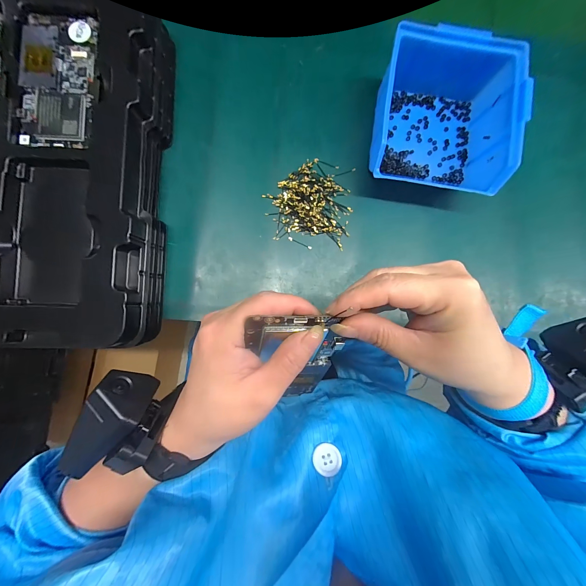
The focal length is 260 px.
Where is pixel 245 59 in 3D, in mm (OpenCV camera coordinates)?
(-53, -260, 289)

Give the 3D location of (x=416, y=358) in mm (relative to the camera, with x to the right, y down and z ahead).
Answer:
(70, 37, 147)

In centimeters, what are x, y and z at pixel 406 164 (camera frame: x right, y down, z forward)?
(12.6, -14.2, 28.8)

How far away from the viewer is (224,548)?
126 mm

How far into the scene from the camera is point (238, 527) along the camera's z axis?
133 mm

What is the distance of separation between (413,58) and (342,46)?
8.6 cm

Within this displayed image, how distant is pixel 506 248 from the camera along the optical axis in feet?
0.96

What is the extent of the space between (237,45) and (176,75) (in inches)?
2.99

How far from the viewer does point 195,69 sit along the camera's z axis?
28.9 cm

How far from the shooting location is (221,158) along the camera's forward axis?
28.6cm

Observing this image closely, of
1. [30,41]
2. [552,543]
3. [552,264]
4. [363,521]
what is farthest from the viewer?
[552,264]

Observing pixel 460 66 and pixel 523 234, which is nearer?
pixel 460 66

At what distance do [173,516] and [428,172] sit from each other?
0.37m

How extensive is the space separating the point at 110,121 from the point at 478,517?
0.40 meters

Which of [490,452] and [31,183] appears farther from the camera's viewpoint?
[31,183]

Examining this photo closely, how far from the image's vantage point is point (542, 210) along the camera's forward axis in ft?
0.98

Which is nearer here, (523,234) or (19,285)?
(19,285)

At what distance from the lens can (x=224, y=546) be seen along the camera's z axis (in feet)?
0.41

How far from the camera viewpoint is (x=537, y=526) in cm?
13.1

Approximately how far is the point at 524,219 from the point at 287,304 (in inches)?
12.56

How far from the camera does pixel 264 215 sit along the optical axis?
283 mm

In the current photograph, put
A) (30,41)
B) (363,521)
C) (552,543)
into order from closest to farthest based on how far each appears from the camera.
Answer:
(552,543), (363,521), (30,41)

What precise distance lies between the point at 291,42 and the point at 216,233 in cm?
23.0
